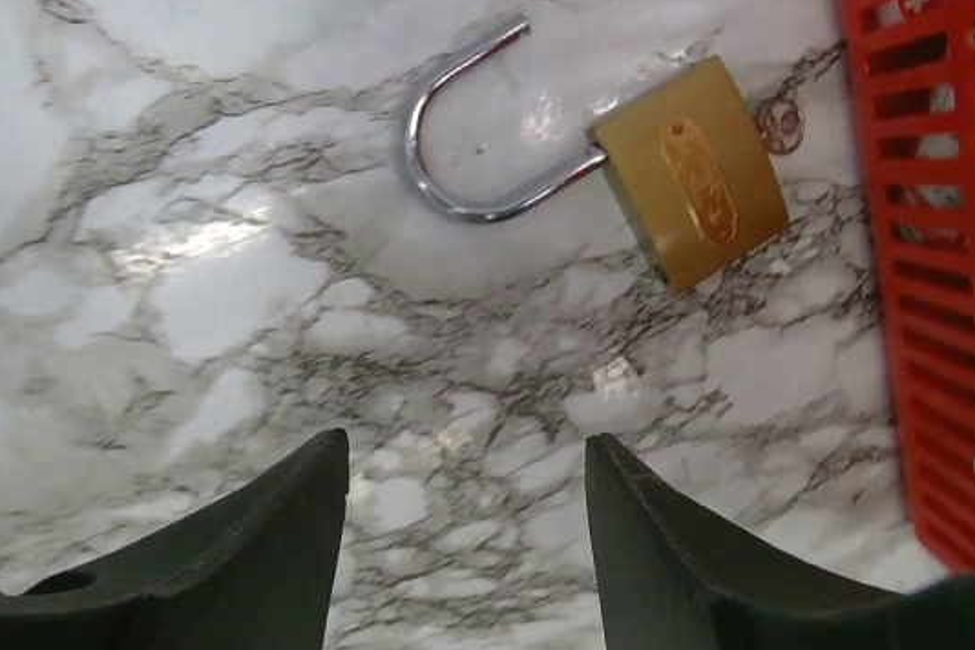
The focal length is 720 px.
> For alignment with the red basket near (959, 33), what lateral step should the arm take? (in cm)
Just about 13.5 centimetres right.
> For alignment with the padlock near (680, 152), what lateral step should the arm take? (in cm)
Just about 6.8 centimetres right.
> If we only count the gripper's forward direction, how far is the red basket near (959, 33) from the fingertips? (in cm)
Something like 11.2 centimetres.
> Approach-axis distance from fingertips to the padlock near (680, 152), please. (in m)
Roughly 0.124 metres.
